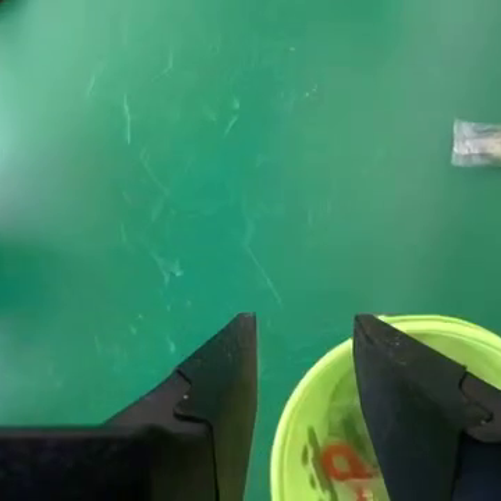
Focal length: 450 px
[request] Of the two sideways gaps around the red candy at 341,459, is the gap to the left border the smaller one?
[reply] no
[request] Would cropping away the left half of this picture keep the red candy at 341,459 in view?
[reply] yes
